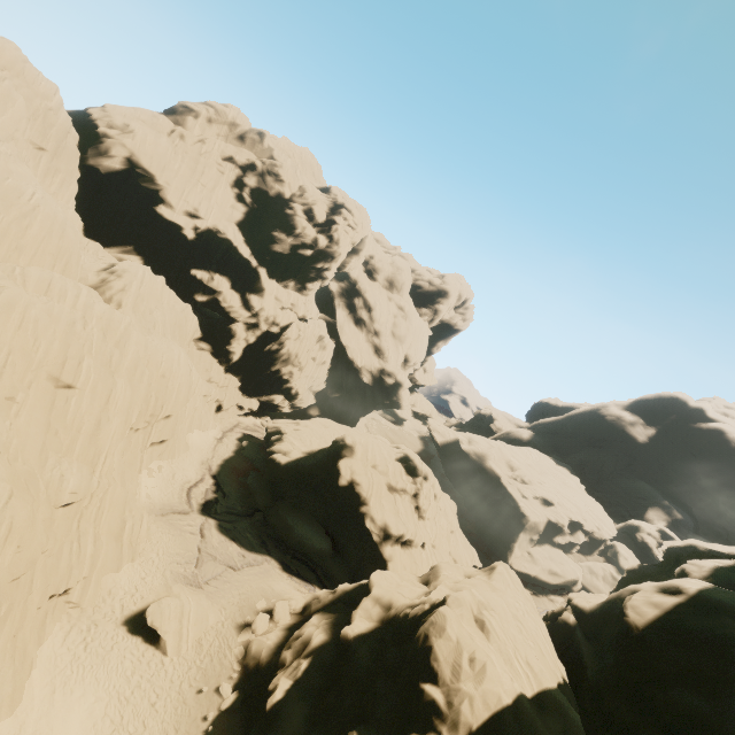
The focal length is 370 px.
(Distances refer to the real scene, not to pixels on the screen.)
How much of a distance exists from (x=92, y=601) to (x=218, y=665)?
8126 mm

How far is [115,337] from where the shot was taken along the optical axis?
2803 cm

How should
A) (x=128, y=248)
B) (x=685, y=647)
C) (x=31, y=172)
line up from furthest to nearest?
(x=128, y=248) > (x=31, y=172) > (x=685, y=647)

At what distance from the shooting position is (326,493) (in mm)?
37469

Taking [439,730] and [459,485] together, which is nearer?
[439,730]

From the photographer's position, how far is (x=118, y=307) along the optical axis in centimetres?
3572

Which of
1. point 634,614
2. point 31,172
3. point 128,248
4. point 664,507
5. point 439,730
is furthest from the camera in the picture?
point 664,507

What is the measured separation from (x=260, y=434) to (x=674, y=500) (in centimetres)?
8490

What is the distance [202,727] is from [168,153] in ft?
188

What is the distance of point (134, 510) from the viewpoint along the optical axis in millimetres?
26688

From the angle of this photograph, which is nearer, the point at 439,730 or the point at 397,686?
the point at 439,730

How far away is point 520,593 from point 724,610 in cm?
1167

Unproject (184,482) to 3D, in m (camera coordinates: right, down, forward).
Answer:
(-17.55, 11.06, 35.22)

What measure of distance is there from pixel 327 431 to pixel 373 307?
37.1 metres

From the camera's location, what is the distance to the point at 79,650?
61.7 feet

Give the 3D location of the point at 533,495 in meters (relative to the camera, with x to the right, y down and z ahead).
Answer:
(28.22, 21.78, 62.50)

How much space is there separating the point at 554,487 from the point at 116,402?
68575 millimetres

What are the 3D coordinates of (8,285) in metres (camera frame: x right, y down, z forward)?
(-20.77, -4.75, 21.27)

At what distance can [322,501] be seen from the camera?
38.2m

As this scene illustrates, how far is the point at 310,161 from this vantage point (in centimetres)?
7700

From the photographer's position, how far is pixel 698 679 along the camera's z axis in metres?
19.3

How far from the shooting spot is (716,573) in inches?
1151

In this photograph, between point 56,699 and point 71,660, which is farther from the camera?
point 71,660
